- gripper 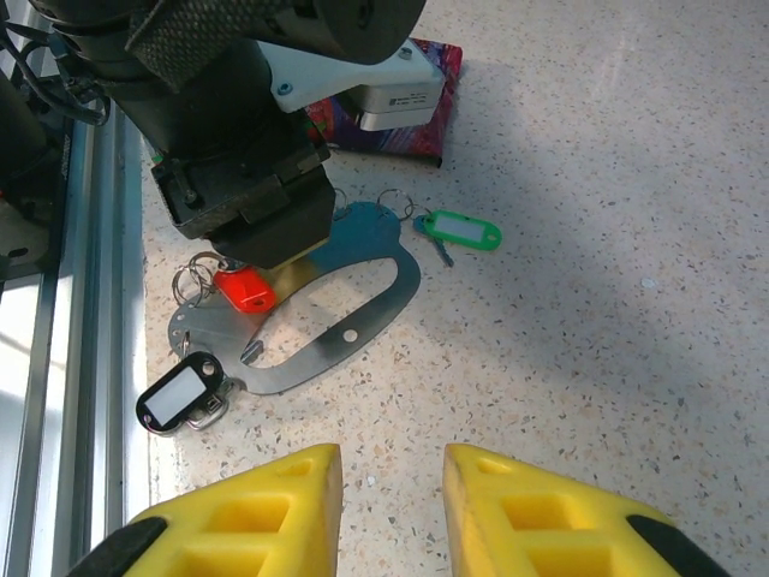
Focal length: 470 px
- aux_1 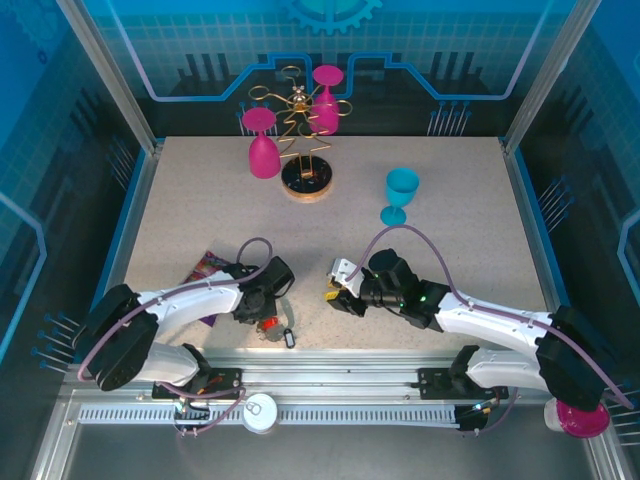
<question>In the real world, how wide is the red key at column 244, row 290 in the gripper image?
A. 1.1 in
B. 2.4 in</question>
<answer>A</answer>
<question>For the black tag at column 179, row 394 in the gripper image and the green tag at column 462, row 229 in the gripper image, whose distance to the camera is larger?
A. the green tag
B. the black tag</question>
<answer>A</answer>
